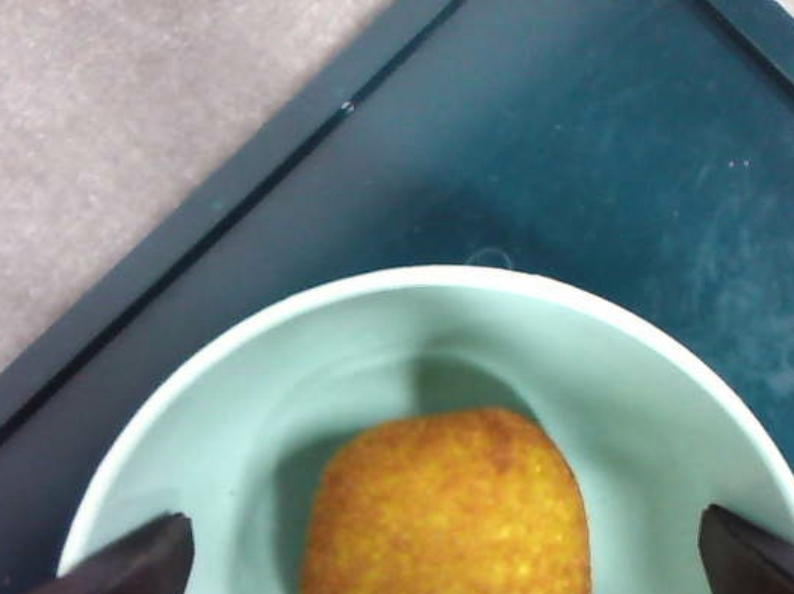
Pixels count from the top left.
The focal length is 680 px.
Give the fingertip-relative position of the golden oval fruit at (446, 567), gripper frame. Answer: Left: 0.1 inches; down: 0.1 inches; back: 0.3 inches
